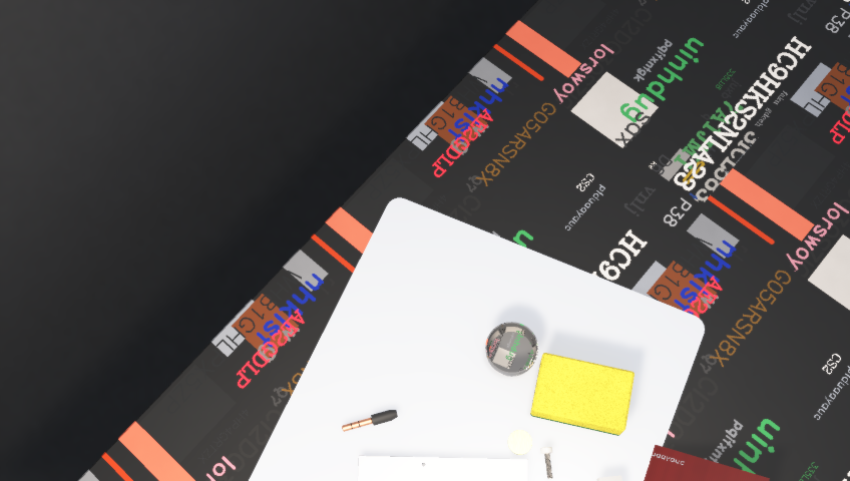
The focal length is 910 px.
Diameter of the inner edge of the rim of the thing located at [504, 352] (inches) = 1.9 in
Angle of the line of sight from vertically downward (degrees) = 20°
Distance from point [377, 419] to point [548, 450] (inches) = 6.5 in
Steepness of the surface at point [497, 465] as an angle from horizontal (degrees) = 0°
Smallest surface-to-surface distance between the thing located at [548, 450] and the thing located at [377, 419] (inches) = 5.5 in
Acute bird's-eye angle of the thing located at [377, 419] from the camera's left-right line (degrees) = 15°
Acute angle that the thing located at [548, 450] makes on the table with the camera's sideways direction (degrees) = 85°
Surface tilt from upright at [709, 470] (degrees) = 66°
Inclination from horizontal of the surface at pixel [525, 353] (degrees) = 0°
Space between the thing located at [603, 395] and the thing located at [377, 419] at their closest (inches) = 5.0 in
